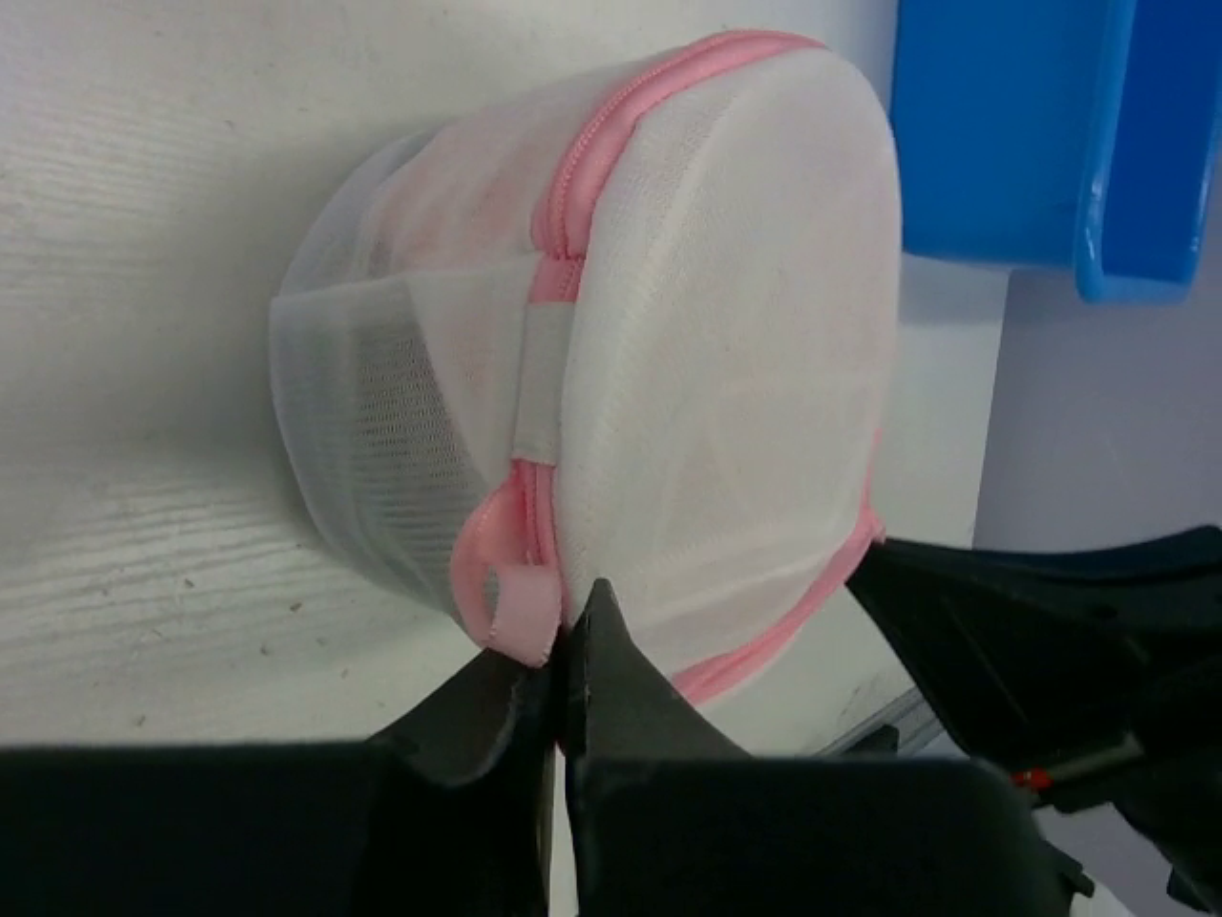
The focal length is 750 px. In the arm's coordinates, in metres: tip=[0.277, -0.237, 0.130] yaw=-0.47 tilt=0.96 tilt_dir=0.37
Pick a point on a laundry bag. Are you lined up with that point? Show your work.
Laundry bag: at (583, 325)
Where the gripper would land, going straight down: (326, 489)
Gap right in the picture: about -0.009 m (measured in the arm's xy plane; from this camera angle, the point appears right of the landing spot)
Gap up in the picture: about 0.051 m
Picture right, in the arm's axes = (cos(yaw), sin(yaw)) = (cos(-0.47), sin(-0.47)) = (0.892, -0.453)
Picture up, in the arm's axes = (-sin(yaw), cos(yaw)) = (0.453, 0.892)
Move = gap right * picture right + gap up * picture up = -0.009 * (0.892, -0.453) + 0.051 * (0.453, 0.892) = (0.015, 0.050) m
Target = tip + move = (0.277, -0.237) + (0.015, 0.050) = (0.292, -0.187) m
Distance to move = sqrt(0.015^2 + 0.050^2) = 0.052 m
Lined up (within 0.02 m)? 0.052 >= 0.02, so no
